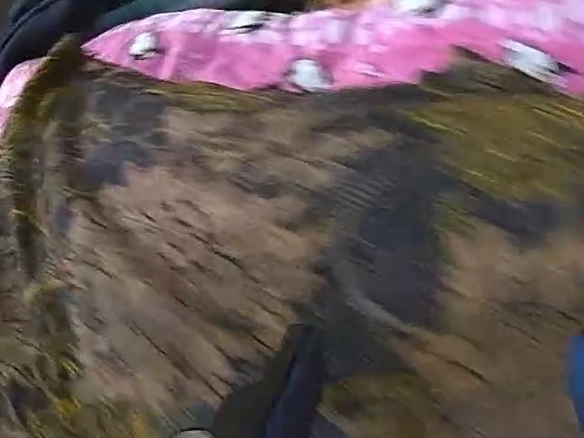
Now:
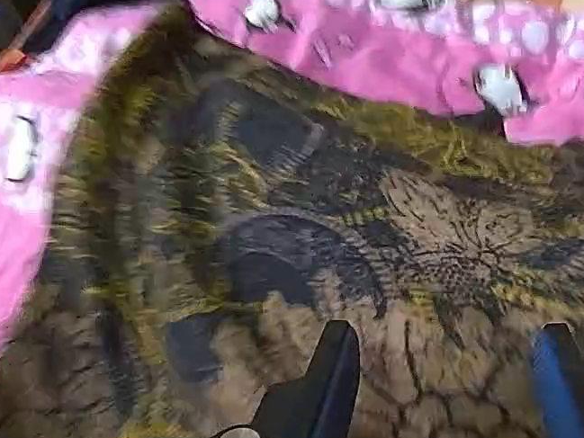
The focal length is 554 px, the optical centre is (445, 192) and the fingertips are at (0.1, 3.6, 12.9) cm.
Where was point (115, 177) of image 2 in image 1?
[31, 160]
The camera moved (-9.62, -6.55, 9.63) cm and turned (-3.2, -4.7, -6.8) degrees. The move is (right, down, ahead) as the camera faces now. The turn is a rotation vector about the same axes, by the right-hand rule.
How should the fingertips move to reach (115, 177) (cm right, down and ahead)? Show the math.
In image 1: (31, 160)
Lens distortion: too large to triangulate
Depth by eye ~ 18.8 cm
Right of the camera ~ -12.8 cm
Down from the camera ~ -0.6 cm
From the fingertips = (right, down, depth) - fingertips = (-12.8, -0.6, 18.8) - (0.1, 3.6, 12.9) = (-12.9, -4.2, 5.9) cm
Between the fingers? no
